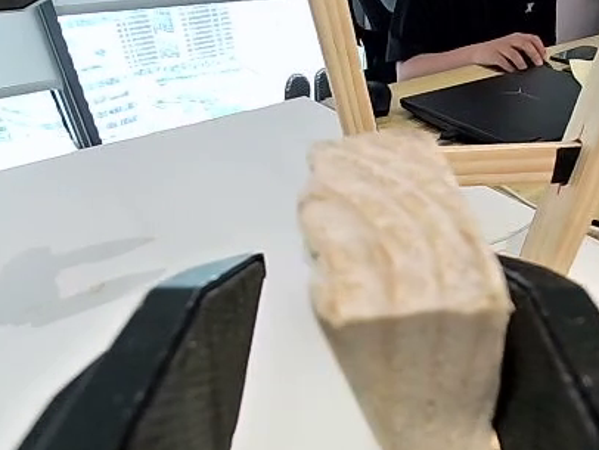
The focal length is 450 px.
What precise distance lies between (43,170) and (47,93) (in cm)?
101.0

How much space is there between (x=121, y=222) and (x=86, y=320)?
5.50 inches

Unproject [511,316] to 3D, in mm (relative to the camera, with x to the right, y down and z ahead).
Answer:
(34, 15, 67)

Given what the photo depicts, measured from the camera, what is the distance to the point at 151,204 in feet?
1.687

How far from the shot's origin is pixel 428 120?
66.3cm

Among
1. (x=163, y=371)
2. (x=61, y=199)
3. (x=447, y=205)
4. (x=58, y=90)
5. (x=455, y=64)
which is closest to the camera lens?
(x=163, y=371)

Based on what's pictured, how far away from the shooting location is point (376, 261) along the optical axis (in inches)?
2.94

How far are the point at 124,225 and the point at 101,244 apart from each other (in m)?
0.033

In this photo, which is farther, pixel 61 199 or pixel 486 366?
pixel 61 199

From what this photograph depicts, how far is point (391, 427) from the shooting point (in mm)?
82

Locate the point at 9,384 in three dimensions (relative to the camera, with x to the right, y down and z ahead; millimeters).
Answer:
(-195, 109, 335)

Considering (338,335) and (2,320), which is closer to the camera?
(338,335)

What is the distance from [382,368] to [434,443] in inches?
1.01

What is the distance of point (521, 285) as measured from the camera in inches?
2.65

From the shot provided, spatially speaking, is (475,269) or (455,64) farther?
(455,64)

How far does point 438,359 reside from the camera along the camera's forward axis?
71mm

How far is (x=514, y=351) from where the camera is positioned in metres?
0.066

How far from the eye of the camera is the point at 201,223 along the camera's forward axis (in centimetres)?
47.5

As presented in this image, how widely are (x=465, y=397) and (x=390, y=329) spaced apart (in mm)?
21

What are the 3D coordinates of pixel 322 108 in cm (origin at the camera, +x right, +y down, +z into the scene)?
(3.8, -18.4, 71.5)

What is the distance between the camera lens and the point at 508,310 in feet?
0.215

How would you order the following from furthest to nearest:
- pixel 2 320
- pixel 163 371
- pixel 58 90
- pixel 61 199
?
1. pixel 58 90
2. pixel 61 199
3. pixel 2 320
4. pixel 163 371

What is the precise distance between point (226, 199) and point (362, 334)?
1.479ft
